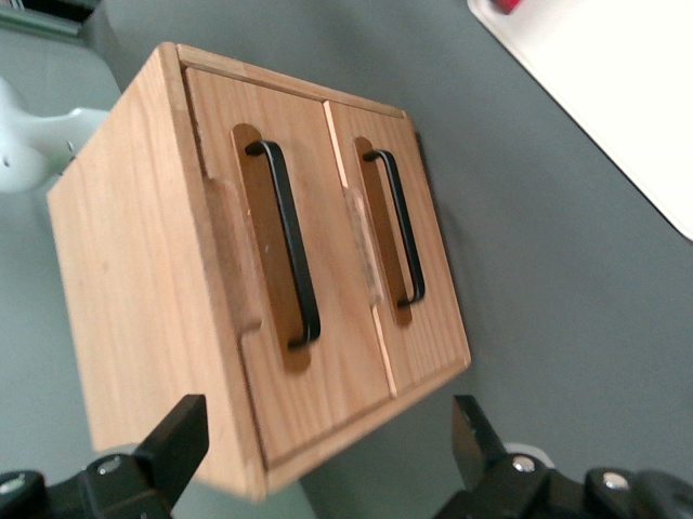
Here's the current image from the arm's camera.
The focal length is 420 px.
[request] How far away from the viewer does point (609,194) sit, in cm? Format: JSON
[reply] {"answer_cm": 40}
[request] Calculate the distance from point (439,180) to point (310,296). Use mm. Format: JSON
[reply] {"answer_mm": 281}
